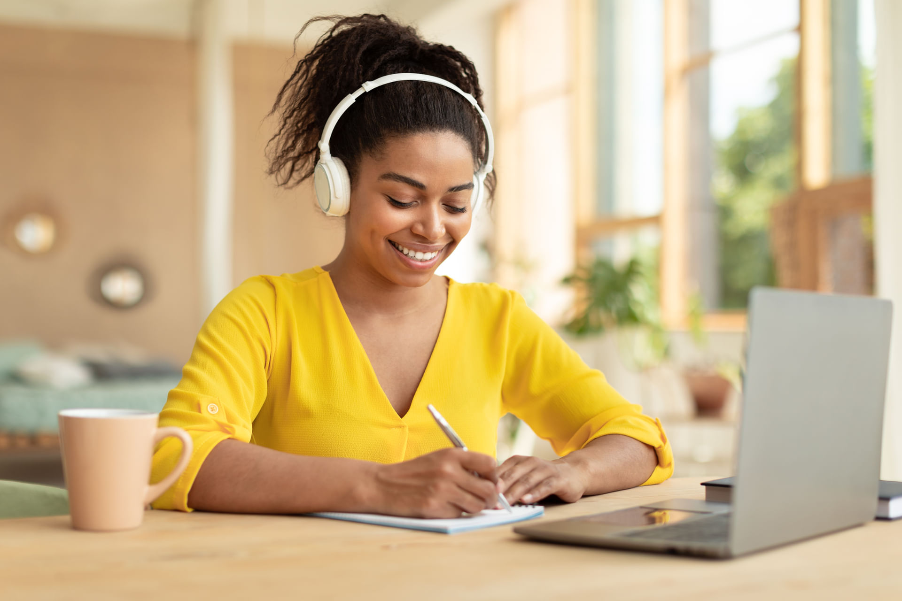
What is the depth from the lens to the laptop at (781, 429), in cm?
78.1
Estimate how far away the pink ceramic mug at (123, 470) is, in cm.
86.8
